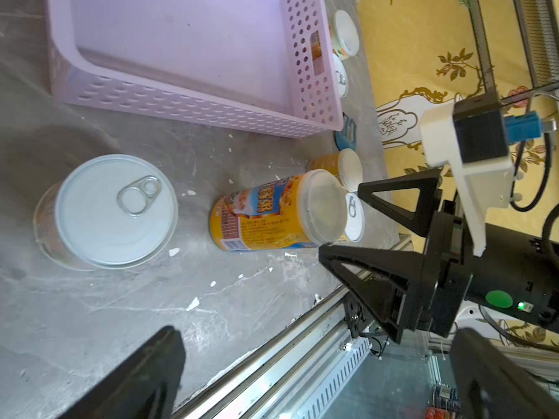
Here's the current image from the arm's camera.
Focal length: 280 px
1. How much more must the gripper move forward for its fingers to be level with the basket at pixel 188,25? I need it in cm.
Looks like 31.9 cm.
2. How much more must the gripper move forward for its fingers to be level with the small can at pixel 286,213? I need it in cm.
Looks like 15.1 cm.
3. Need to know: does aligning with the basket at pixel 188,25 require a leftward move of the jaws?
Yes.
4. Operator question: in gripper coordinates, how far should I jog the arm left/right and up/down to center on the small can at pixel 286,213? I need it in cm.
The gripper should go 2.2 cm left and 4.9 cm down.
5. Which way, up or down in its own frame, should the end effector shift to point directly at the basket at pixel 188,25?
For pointing at the basket at pixel 188,25, the required vertical shift in the end effector's frame is up.
